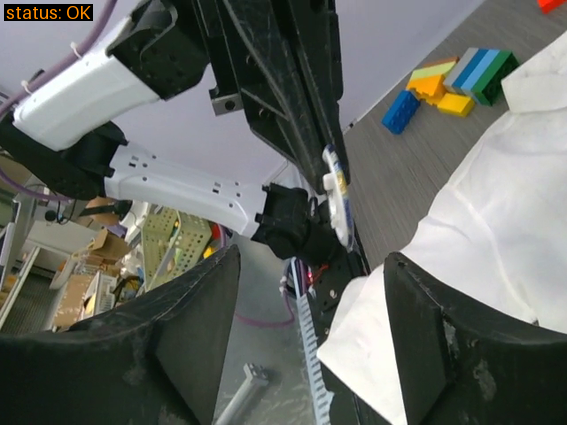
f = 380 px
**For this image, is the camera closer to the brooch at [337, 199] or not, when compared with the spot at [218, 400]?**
Yes.

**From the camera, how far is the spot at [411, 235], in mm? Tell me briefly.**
500 mm, roughly.

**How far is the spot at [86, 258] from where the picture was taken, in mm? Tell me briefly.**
3471 mm from the camera.

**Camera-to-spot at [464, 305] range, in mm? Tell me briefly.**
Depth: 85 mm.

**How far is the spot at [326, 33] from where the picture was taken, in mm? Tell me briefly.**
170 mm, roughly.

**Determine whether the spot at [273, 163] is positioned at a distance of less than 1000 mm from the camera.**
Yes.

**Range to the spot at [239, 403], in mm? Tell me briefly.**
About 584 mm from the camera.

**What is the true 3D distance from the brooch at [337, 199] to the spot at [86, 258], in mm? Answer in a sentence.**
It comes to 3763 mm.

